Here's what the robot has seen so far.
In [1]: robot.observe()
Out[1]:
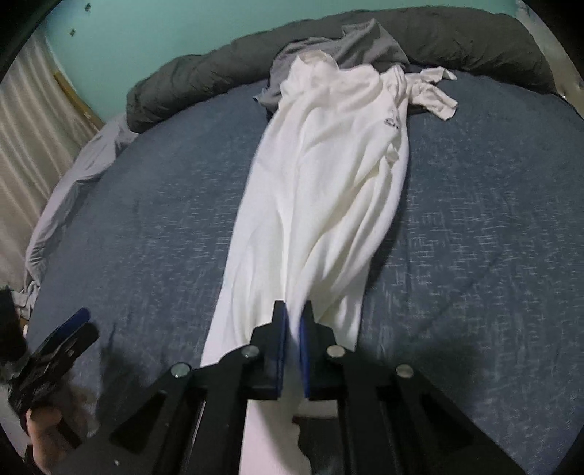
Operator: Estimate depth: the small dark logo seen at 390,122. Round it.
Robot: 0.23 m
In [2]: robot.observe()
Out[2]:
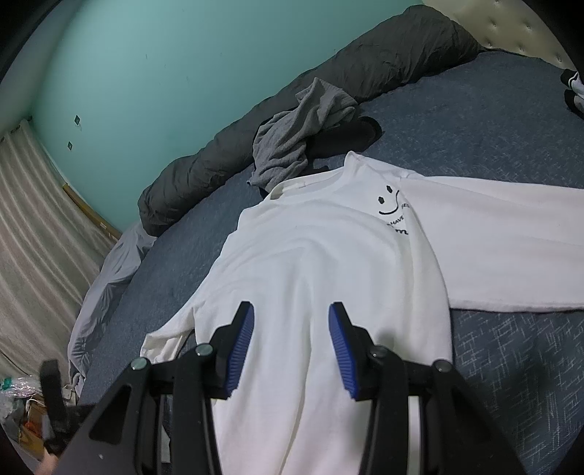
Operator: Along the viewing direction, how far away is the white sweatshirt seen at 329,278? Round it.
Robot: 0.23 m
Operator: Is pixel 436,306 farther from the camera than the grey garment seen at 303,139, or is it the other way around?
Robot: the grey garment seen at 303,139
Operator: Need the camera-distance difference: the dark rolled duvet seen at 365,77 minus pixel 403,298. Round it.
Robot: 0.41 m
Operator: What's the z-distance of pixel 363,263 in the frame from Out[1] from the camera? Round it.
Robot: 0.16 m
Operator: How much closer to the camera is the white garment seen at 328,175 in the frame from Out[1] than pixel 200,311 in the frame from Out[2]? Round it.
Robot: 0.14 m
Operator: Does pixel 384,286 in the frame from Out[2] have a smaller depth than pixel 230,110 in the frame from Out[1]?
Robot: yes
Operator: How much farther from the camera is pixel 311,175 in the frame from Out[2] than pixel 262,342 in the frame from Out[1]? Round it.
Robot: 0.36 m
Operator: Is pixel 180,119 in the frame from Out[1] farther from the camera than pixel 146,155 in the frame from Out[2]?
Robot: no
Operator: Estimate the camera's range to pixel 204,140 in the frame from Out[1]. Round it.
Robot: 0.46 m
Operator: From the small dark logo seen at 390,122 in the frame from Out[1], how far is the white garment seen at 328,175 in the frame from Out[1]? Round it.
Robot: 0.15 m
